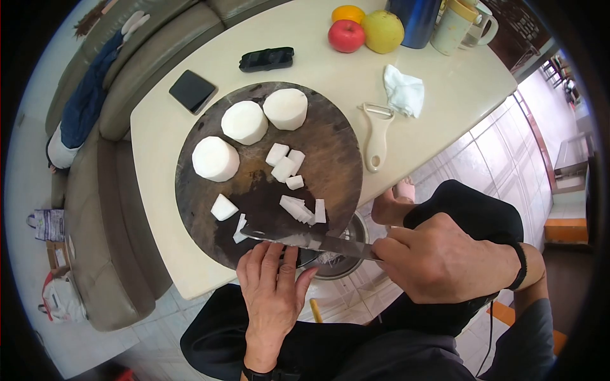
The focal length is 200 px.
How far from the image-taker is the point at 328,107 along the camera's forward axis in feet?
0.880

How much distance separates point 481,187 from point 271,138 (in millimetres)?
994

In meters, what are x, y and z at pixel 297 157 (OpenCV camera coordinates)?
(-0.009, -0.059, 0.262)

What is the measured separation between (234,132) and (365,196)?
0.706 feet

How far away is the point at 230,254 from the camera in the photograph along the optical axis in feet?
0.885

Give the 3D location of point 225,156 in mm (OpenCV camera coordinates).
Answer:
(-107, -60, 248)

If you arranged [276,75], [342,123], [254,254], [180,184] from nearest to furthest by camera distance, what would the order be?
1. [254,254]
2. [342,123]
3. [180,184]
4. [276,75]

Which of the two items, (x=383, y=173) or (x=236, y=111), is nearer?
(x=236, y=111)

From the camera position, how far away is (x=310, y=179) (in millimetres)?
266

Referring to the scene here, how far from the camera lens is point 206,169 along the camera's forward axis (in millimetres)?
246

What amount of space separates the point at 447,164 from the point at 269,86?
830 millimetres

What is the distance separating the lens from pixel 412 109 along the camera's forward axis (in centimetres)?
27.2

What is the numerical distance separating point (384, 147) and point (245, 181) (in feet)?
0.727

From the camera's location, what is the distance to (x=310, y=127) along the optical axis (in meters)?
0.272

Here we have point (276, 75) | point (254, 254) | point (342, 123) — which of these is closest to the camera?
point (254, 254)

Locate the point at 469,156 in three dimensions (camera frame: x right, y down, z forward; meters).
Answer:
(0.808, -0.216, 0.677)

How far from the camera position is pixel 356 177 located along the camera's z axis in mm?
258

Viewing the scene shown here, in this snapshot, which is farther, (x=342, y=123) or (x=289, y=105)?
(x=342, y=123)

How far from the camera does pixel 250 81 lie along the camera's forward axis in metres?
0.339

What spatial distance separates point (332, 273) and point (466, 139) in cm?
92.3

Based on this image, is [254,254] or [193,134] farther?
[193,134]

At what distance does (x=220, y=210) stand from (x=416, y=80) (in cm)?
42.3

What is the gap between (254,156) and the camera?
27.8cm
